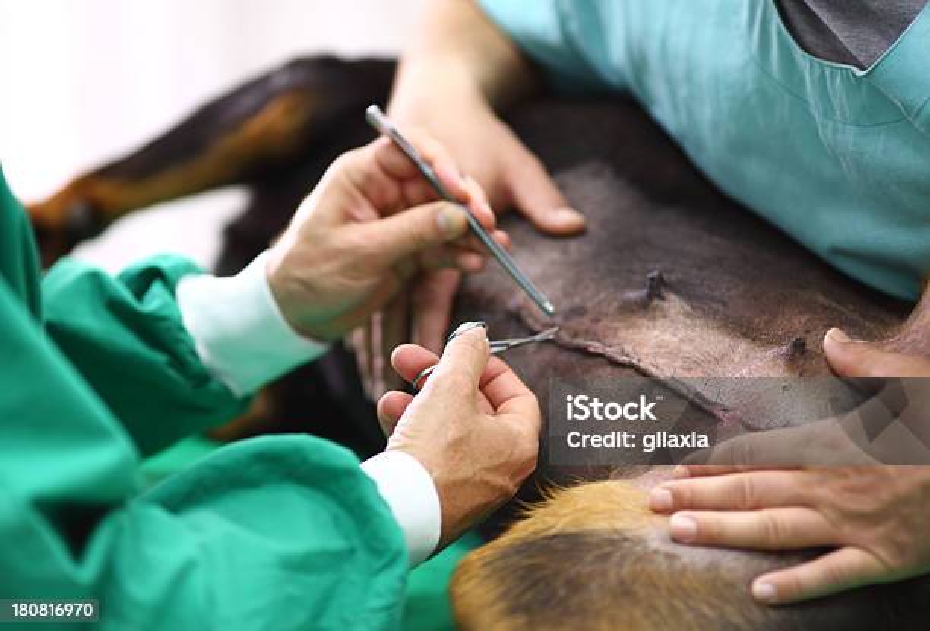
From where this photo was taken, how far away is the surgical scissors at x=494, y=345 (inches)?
Around 31.6 in

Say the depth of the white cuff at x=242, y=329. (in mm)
Around 894 mm

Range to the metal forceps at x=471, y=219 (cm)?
Around 85.6 cm

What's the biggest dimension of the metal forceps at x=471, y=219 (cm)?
Around 13.9 cm

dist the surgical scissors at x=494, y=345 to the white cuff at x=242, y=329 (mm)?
Around 159 mm

